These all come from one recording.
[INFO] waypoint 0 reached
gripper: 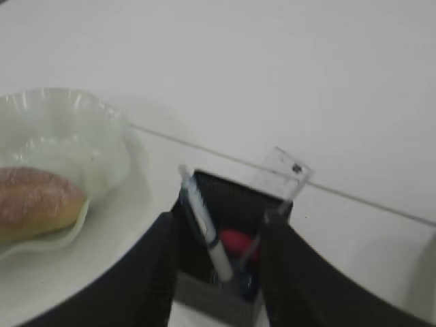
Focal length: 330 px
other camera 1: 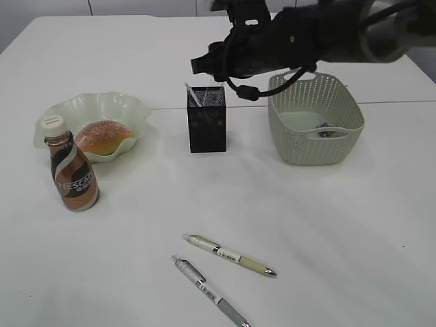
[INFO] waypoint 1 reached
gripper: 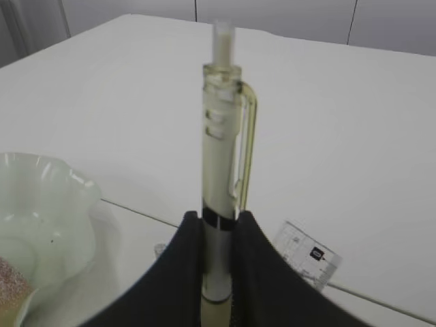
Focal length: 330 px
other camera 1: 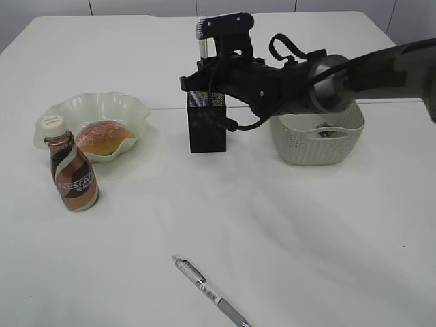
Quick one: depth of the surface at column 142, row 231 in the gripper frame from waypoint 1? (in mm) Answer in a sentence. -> Its depth is about 326 mm.
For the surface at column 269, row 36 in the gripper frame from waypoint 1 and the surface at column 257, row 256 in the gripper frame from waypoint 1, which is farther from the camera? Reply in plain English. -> Farther: the surface at column 269, row 36 in the gripper frame from waypoint 1
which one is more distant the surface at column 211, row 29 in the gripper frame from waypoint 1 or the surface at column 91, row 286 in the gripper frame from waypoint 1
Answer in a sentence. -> I think the surface at column 211, row 29 in the gripper frame from waypoint 1.
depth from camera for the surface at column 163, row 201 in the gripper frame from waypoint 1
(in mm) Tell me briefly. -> Depth: 358 mm.
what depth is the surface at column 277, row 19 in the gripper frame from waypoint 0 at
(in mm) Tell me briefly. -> About 546 mm.
